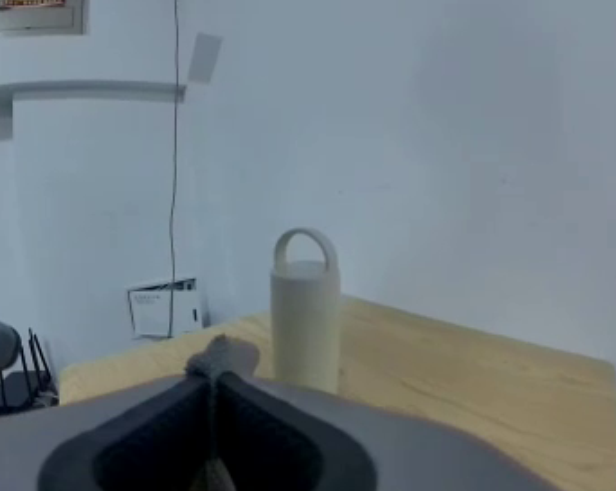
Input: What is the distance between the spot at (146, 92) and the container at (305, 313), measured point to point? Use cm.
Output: Looks like 107.3 cm.
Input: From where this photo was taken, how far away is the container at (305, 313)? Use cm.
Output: I'd estimate 21.6 cm.
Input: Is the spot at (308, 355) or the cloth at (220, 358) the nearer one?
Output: The cloth at (220, 358).
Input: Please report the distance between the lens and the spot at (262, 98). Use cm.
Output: Roughly 76.8 cm.
